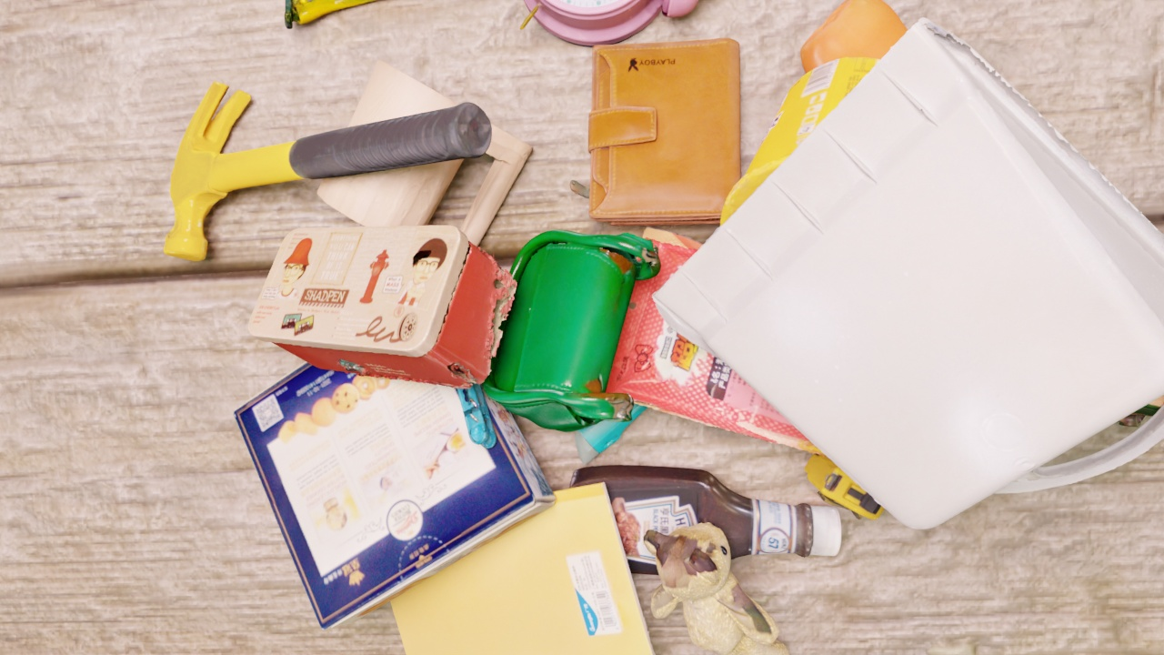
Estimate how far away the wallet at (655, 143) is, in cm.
59.2
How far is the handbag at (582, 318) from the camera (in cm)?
56.2
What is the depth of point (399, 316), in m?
0.522
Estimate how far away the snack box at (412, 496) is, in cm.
60.6
